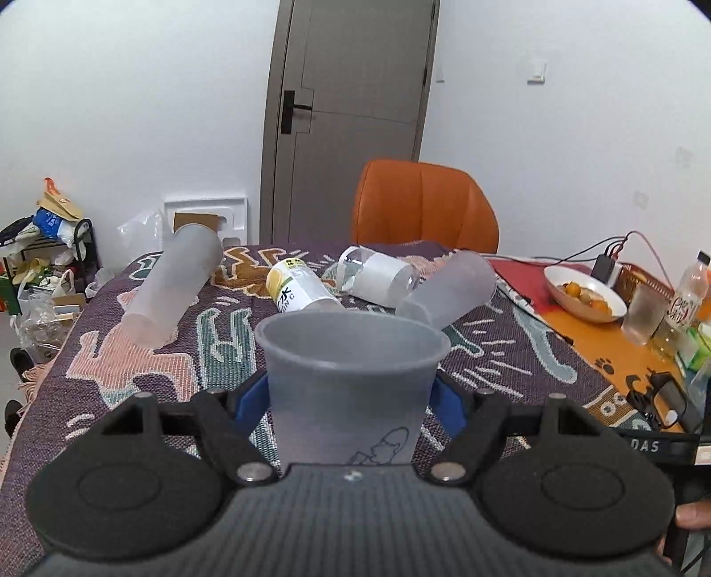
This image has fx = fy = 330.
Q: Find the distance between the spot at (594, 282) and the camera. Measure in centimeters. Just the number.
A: 56.4
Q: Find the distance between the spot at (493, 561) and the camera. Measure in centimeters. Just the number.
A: 3.4
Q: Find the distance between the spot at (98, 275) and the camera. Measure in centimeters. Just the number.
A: 126.3
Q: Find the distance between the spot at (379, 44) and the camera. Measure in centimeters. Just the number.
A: 132.3
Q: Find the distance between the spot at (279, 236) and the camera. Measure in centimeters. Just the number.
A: 171.7
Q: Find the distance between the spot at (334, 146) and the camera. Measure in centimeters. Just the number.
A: 155.8
